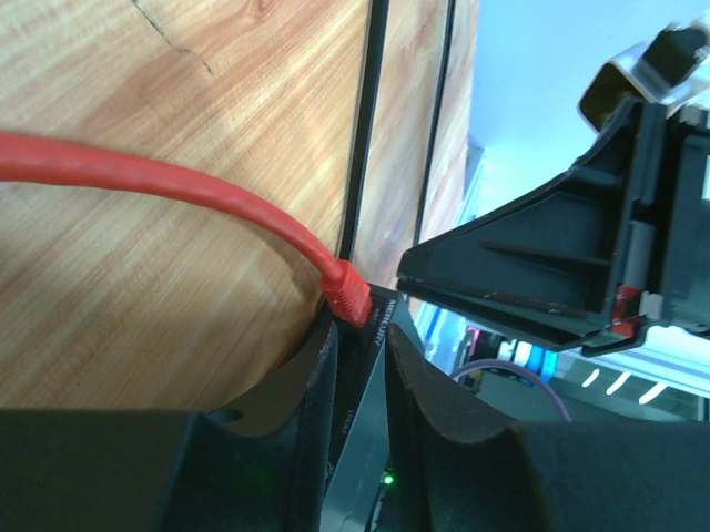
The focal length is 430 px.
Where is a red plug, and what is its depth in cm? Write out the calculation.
Location: (346, 294)
Opposite edges: (331, 309), (364, 281)
Apparent size = sqrt((364 - 331)**2 + (309 - 281)**2) = 43 px
Physical size ~ 1.4 cm
Depth = focal length * physical size / apparent size = 430 * 1.4 / 43 = 14.0 cm
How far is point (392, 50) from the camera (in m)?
0.16
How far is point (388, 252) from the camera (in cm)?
22.5
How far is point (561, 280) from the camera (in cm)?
17.2
